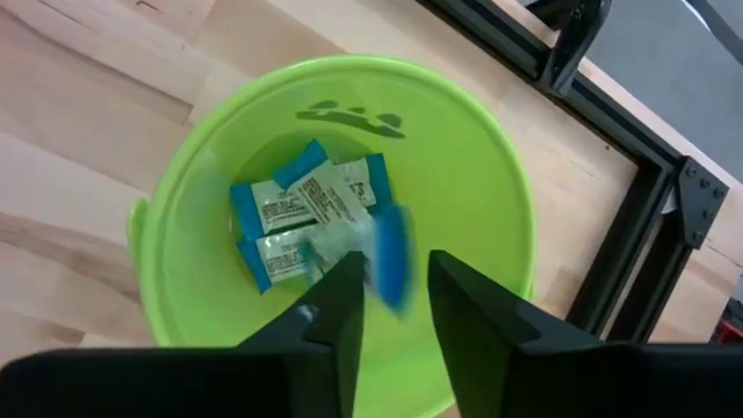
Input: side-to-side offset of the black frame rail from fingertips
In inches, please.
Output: Right by 9.3 in
